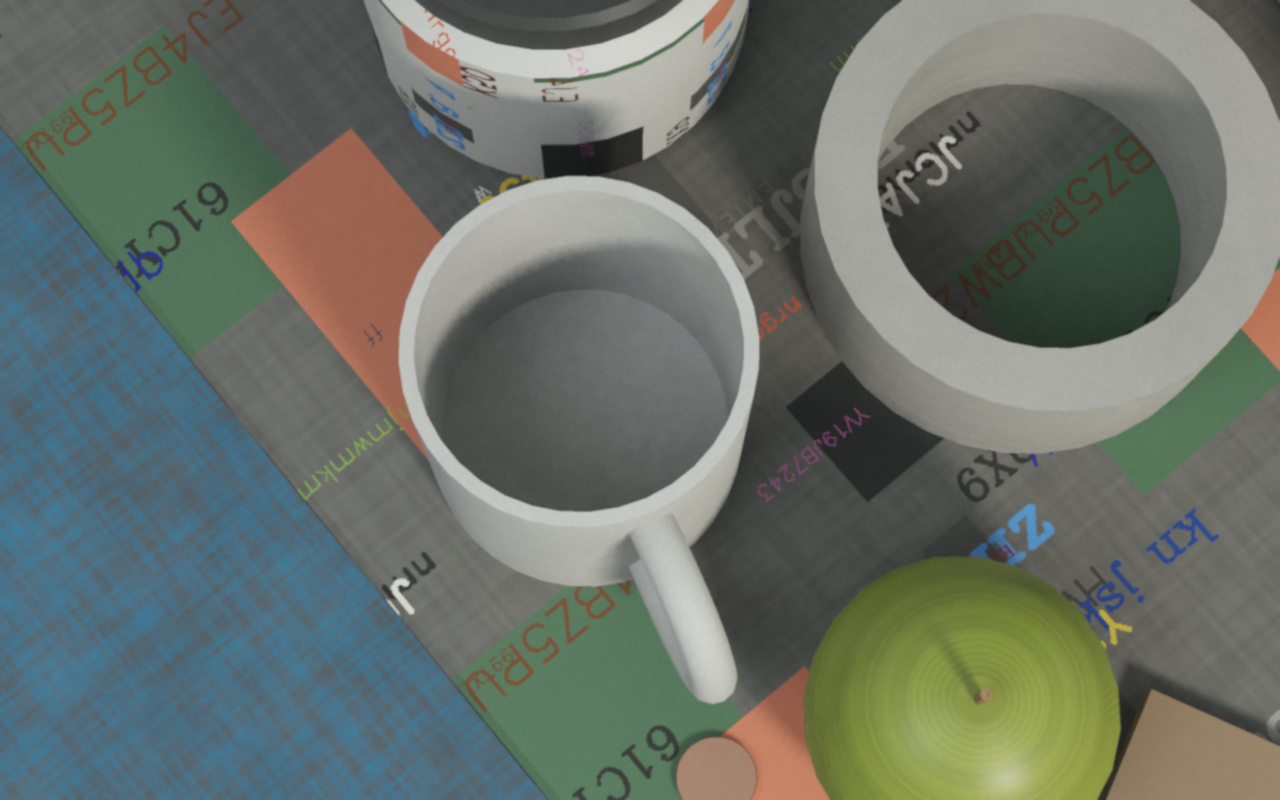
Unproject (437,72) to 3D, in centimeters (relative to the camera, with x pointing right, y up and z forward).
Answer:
(-4.3, 7.0, 55.5)

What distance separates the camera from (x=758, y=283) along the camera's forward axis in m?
0.607

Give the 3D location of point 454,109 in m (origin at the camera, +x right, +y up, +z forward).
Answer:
(-0.041, 0.064, 0.575)

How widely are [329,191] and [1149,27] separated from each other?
0.631 ft

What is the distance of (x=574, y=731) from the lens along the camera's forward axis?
0.585 meters

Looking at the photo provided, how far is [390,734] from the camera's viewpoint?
4.242 ft

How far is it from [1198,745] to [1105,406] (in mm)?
83

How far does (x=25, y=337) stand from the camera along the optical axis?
4.379 ft

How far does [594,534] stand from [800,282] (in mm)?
113

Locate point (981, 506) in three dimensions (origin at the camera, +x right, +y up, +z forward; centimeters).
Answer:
(7.8, -2.4, 59.6)

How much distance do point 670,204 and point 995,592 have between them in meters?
0.105

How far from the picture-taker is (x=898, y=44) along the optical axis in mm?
569

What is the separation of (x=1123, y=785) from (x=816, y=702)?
8.0cm

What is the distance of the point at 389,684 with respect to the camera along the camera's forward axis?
129.8 centimetres

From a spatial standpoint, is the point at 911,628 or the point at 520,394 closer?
the point at 911,628

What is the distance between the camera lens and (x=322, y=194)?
61.1 cm

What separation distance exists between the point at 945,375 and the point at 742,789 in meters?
0.105

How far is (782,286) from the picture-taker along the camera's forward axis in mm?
607

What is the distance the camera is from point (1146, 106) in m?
0.598

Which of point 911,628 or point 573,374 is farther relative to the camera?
point 573,374
